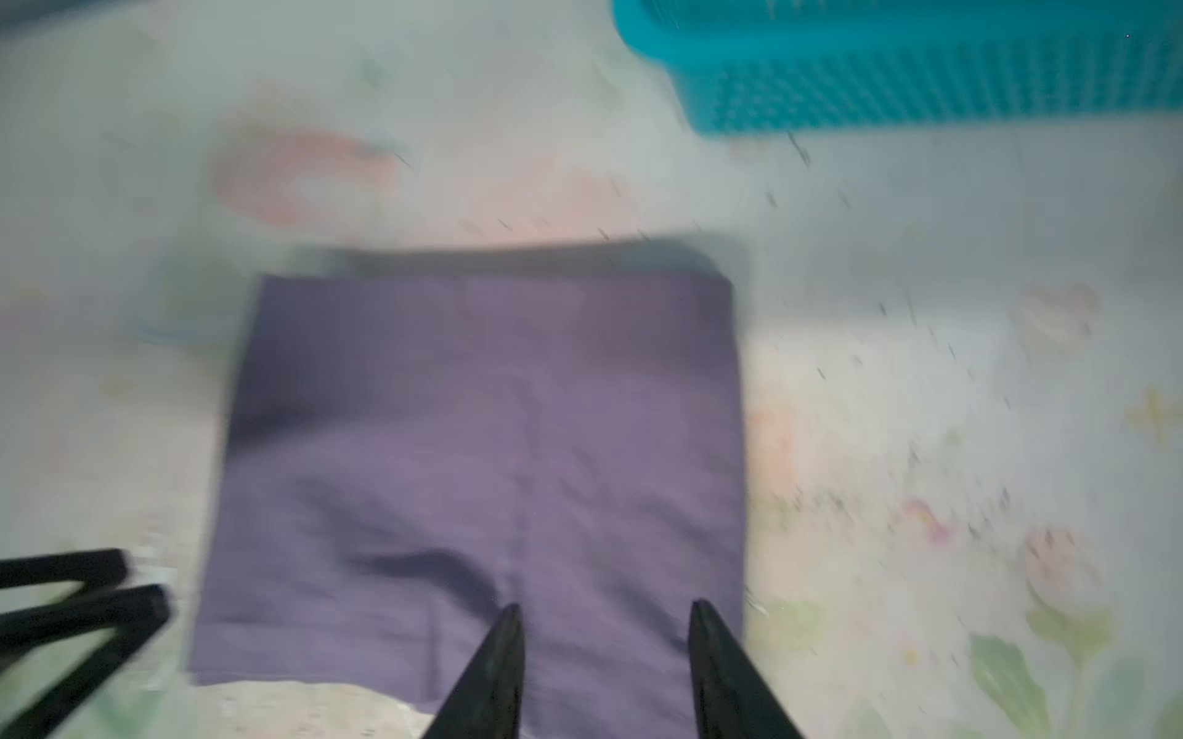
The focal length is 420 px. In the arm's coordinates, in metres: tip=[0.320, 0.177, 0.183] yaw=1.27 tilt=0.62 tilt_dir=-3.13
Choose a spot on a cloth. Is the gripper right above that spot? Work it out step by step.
Cloth: pixel (487, 437)
Going straight down, the gripper lands at: (649, 505)
Offset right in the picture ≈ -0.095 m
Offset up in the picture ≈ 0.036 m
Picture right, in the arm's axes = (cos(yaw), sin(yaw)) = (cos(1.27), sin(1.27)) = (0.296, 0.955)
Picture up, in the arm's axes = (-sin(yaw), cos(yaw)) = (-0.955, 0.296)
Move = offset right × picture right + offset up × picture up = -0.095 × (0.296, 0.955) + 0.036 × (-0.955, 0.296) = (-0.062, -0.080) m
Target = tip + move = (0.320, 0.177) + (-0.062, -0.080) = (0.258, 0.097) m
Length of the move = √((-0.062)² + (-0.080)²) = 0.101 m
Lined up (within 0.02 m)? 0.101 ≥ 0.02, so no
